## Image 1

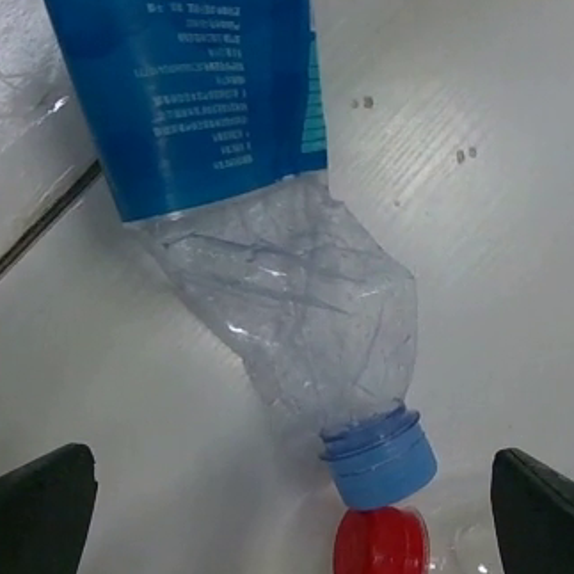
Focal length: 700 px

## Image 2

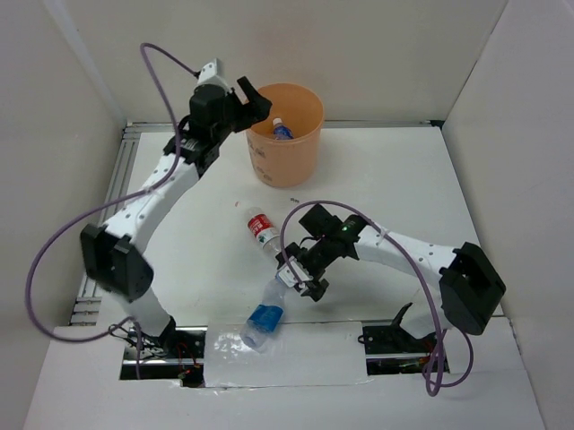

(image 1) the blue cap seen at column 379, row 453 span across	31 millimetres.
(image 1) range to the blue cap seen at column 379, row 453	205 millimetres.
